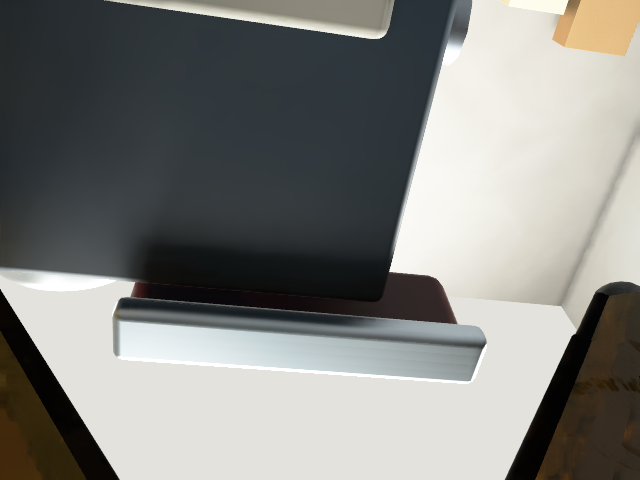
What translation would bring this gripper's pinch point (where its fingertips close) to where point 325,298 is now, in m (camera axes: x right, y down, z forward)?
(0.007, -0.004, 0.001)

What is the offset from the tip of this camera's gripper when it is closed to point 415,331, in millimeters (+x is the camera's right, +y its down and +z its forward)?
(24, 2, -3)

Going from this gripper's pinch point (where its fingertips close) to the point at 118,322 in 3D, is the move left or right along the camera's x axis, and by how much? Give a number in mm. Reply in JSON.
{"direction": "left", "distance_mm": 30}

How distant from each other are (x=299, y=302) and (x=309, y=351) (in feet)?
0.051

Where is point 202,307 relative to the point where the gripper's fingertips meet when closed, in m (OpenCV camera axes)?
(-0.016, -0.003, -0.006)

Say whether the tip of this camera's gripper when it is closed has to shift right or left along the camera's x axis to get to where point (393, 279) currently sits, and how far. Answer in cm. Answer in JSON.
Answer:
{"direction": "right", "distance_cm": 2.2}

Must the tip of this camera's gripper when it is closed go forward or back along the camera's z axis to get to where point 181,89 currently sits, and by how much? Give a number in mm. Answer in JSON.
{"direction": "back", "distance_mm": 23}

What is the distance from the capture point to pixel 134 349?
0.363ft

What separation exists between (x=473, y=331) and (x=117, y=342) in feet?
0.217

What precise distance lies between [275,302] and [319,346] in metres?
0.017

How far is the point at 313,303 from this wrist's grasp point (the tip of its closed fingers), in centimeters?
1.1

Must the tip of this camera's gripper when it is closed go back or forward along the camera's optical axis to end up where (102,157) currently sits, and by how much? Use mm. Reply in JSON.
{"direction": "back", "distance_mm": 18}

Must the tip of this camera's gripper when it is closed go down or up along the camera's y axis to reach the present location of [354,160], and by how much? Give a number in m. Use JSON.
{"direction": "up", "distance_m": 0.028}

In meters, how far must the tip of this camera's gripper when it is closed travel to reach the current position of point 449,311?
0.037

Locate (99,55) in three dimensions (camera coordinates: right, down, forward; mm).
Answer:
(-33, -28, 91)

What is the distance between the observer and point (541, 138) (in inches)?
94.49

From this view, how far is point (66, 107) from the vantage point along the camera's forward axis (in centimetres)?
9.5

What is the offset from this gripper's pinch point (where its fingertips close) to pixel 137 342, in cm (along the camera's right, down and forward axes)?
(-2.7, 0.3, -0.7)

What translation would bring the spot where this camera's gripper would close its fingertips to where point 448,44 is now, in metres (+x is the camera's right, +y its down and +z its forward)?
(0.035, -0.060, 0.022)

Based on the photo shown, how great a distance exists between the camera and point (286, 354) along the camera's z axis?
0.372 feet
